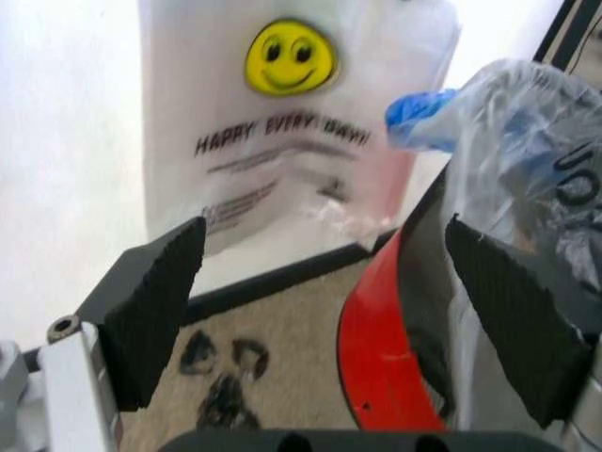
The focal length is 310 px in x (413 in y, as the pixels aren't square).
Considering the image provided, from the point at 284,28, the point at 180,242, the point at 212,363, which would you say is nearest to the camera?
the point at 180,242

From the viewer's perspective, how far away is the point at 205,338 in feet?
1.763

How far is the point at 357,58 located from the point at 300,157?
113mm

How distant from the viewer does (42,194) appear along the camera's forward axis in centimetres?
31.8

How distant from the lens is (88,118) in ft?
0.977

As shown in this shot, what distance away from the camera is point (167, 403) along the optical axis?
0.476 meters

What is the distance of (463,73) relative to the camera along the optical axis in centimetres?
50.7

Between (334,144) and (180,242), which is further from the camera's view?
(334,144)

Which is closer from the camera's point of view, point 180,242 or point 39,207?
point 180,242

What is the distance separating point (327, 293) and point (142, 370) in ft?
1.831

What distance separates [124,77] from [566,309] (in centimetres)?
34.4

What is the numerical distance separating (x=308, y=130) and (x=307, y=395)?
336mm

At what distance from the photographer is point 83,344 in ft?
0.222

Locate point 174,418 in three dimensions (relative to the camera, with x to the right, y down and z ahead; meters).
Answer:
(-0.194, 0.219, 0.468)

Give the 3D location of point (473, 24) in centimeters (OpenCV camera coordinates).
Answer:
(26.1, -23.1, 45.6)

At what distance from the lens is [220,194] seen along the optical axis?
1.092 ft

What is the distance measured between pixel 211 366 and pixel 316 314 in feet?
0.681

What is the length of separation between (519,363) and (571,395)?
1.2cm

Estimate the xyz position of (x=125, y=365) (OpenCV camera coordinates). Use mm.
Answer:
(-45, 26, 78)

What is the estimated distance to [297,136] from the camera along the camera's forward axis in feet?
1.237

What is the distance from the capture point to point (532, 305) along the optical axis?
84mm

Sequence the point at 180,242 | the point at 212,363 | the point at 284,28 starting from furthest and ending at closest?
the point at 212,363, the point at 284,28, the point at 180,242
